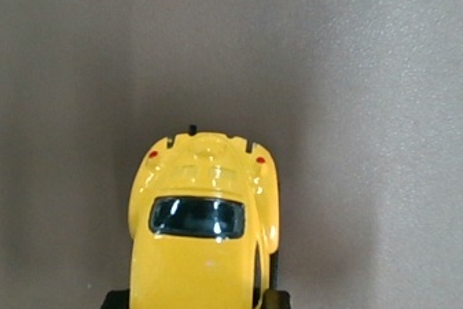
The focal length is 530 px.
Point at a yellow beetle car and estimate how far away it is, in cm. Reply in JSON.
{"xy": [202, 209], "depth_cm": 14.5}
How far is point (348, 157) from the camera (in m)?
0.171
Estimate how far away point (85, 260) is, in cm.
18.0
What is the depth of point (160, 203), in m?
0.147
